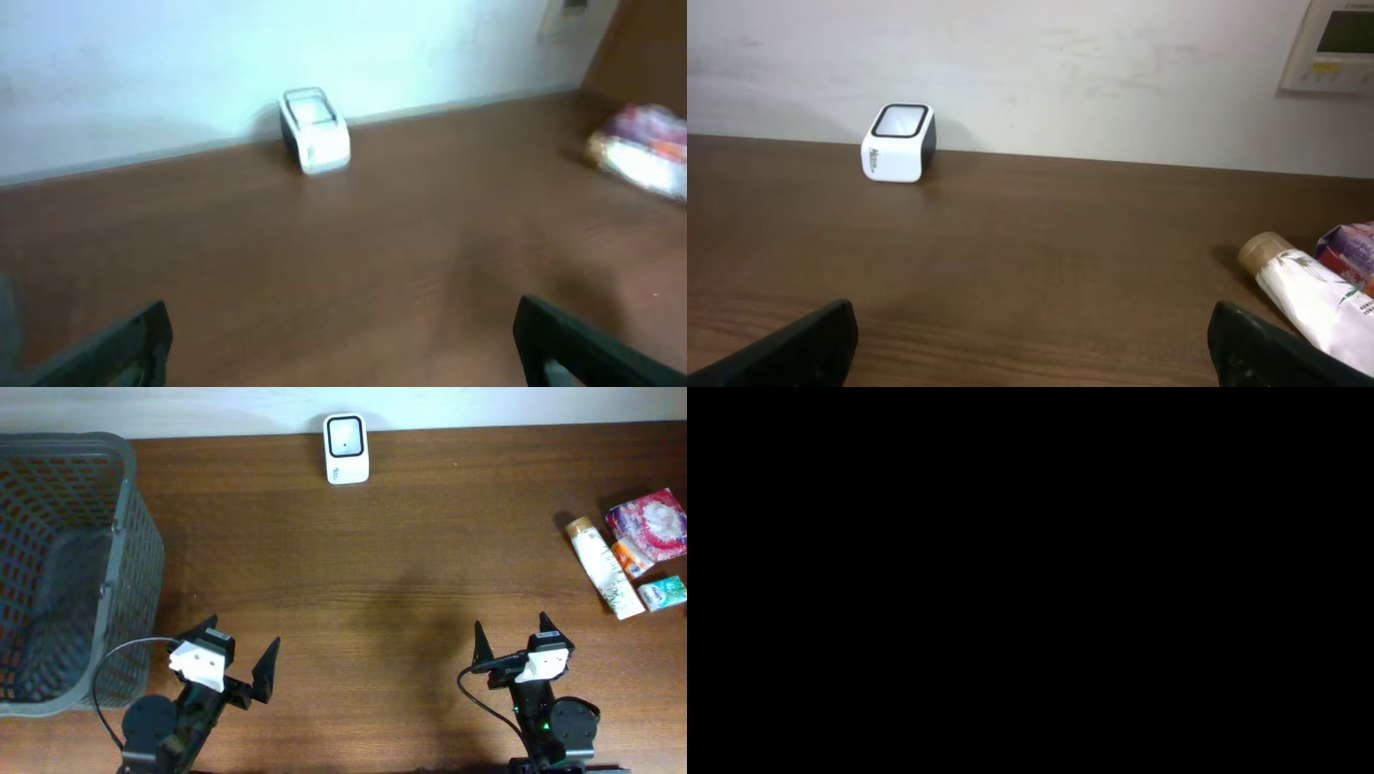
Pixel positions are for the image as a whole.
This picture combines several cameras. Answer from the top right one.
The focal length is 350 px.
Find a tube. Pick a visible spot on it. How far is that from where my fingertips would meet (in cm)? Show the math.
Where the fingertips would meet: at (1027, 320), depth ~ 9.5 cm
Tube: at (1304, 295), depth ~ 30.0 cm
Ahead = object depth - fingertip depth = 30.0 - 9.5 = 20.5 cm
Right of the fingertips ~ 24.2 cm
Down from the fingertips ~ 5.6 cm
Total distance = sqrt(ahead**2 + right**2 + down**2) = sqrt(20.5**2 + 24.2**2 + 5.6**2) = 32.2 cm
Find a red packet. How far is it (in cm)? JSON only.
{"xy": [1353, 249], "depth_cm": 34.4}
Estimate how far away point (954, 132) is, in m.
0.635
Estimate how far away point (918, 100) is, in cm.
61.3
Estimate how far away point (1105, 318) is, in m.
0.316
